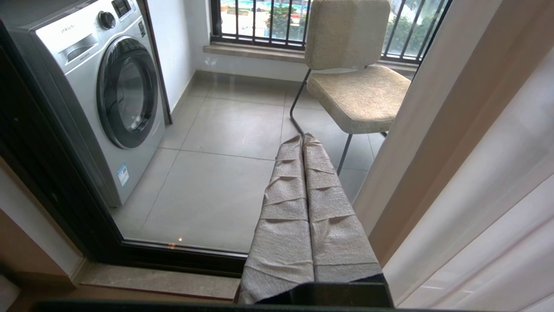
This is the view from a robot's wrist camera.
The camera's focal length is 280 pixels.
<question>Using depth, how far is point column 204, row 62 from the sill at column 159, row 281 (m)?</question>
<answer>1.39m</answer>
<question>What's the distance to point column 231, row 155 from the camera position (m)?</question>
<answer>1.52m</answer>
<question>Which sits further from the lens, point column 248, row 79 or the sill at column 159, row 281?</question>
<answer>point column 248, row 79</answer>
